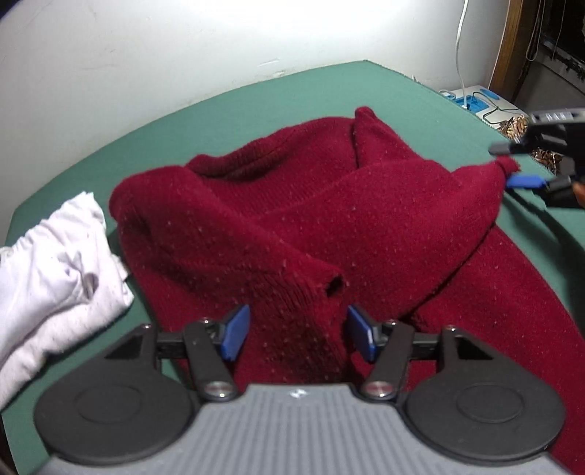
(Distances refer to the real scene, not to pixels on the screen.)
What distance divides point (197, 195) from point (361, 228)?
0.365ft

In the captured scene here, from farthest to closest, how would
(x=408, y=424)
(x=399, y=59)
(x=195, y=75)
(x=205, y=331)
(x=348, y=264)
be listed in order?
(x=399, y=59) → (x=195, y=75) → (x=348, y=264) → (x=205, y=331) → (x=408, y=424)

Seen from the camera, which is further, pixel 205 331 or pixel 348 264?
pixel 348 264

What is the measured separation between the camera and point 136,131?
347mm

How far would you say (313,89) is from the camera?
1.287ft

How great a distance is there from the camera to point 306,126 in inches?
11.02

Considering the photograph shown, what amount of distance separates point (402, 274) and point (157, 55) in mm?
435

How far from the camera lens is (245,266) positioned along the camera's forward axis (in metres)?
0.150

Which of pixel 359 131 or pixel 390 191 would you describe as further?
pixel 359 131

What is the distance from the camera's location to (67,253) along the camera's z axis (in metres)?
0.164

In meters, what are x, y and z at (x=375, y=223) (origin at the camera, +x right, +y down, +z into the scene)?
(0.051, -0.014, 0.178)

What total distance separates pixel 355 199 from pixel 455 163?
18.0cm

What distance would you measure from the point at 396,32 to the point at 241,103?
0.469 meters

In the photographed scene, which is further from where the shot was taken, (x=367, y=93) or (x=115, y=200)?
(x=367, y=93)

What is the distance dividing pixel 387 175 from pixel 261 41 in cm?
37.3

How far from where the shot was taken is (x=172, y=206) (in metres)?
0.162

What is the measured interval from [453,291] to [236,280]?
0.147m

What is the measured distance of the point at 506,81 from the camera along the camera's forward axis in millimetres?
808

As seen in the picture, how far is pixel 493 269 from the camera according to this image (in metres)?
0.174

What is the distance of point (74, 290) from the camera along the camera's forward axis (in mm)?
156

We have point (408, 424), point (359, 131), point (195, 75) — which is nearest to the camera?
point (408, 424)

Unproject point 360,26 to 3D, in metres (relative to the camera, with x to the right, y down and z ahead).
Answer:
(0.133, -0.474, 0.441)

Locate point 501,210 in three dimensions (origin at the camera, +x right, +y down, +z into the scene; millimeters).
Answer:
(216, -36, 232)
